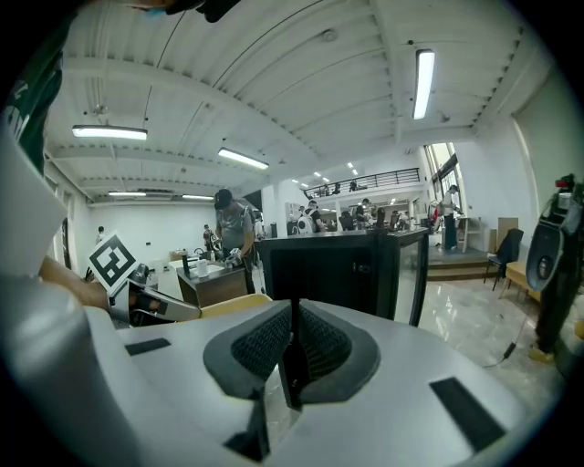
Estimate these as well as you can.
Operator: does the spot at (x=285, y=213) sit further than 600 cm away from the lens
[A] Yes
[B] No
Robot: [B] No
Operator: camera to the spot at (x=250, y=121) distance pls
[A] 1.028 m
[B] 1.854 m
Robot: [B] 1.854 m
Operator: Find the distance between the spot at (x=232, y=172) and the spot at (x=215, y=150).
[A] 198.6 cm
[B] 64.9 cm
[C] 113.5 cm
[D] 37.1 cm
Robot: [C] 113.5 cm
